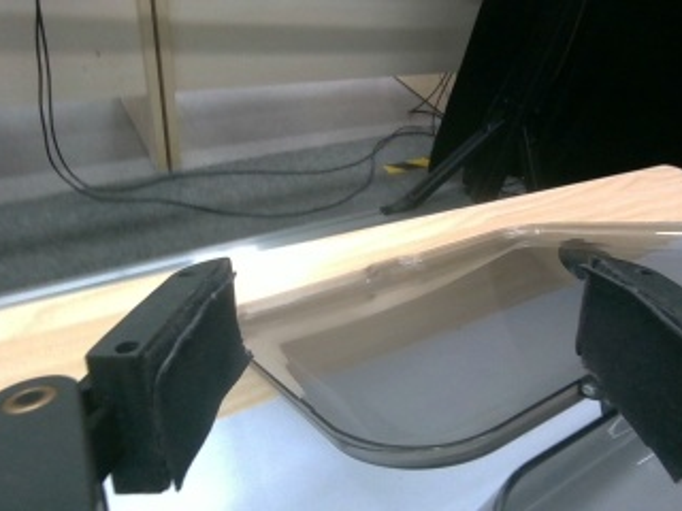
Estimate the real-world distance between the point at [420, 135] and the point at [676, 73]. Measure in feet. 2.9
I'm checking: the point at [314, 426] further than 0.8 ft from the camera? nope
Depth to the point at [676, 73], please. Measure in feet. 3.3
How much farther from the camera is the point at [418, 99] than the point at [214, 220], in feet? 2.3
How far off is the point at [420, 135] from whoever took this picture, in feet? 5.8
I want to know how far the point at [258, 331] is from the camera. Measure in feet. 0.8
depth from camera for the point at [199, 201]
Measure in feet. 4.3
